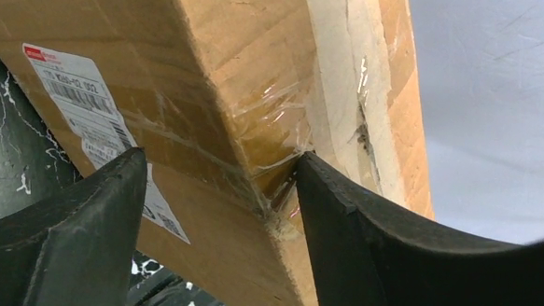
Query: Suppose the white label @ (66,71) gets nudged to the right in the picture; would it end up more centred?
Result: yes
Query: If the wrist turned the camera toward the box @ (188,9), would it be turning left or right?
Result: left
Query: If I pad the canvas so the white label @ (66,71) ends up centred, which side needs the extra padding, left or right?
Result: left
